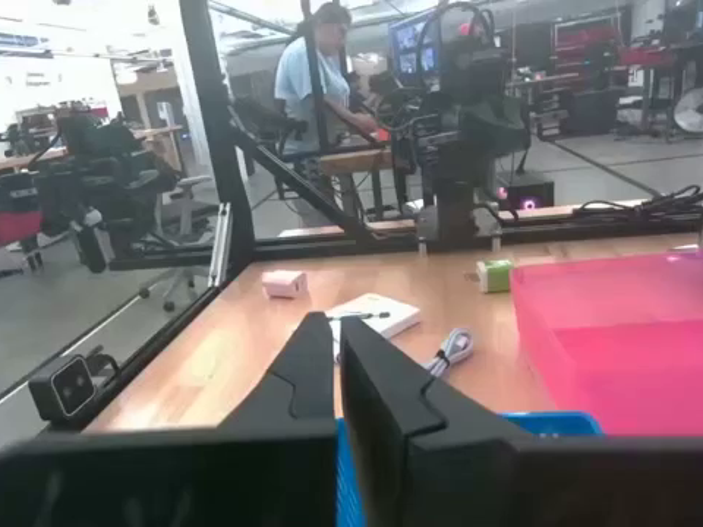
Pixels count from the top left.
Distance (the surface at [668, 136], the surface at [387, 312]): 480.0 cm
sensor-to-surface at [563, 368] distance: 34.1 cm
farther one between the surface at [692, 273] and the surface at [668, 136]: The surface at [668, 136]
